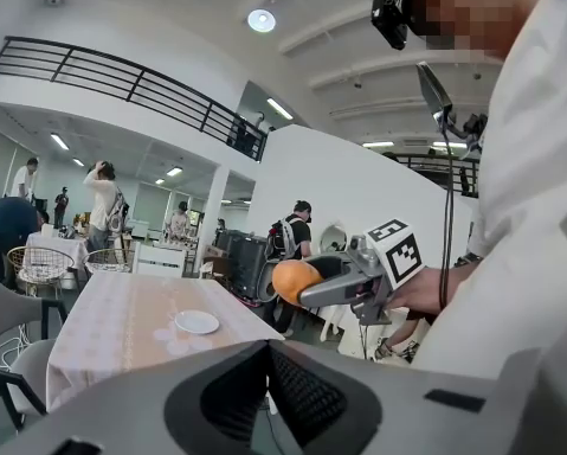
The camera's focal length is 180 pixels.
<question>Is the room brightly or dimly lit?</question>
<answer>Brightly lit</answer>
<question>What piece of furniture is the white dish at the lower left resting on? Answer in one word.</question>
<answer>Table</answer>
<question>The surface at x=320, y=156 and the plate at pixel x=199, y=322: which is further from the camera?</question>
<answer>The surface at x=320, y=156</answer>
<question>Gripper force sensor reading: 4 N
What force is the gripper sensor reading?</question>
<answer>4 N</answer>
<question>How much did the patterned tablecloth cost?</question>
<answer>Can't tell from the photo</answer>
